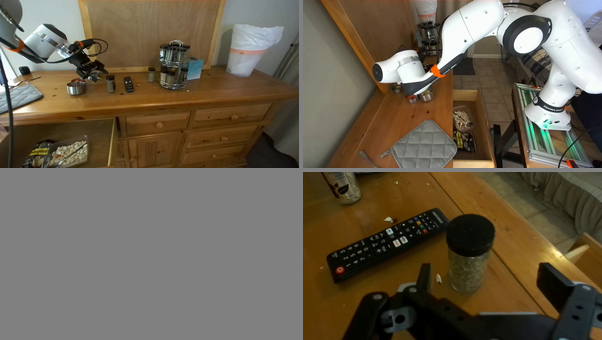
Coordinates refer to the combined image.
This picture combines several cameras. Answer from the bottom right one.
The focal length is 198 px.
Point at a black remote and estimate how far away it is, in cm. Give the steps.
Pixel: (388, 244)
Edge pixels: (329, 270), (443, 214)
Size in the image = √((443 - 329)² + (270 - 214)²) = 127 px
Real size ≈ 16.3 cm
Depth = focal length × real size / size in the image = 198 × 16.3 / 127 = 25.4 cm
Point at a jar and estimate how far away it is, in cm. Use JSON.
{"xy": [467, 267], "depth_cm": 18.7}
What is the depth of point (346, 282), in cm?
24.7
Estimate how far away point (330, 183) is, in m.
0.304
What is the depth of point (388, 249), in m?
0.250
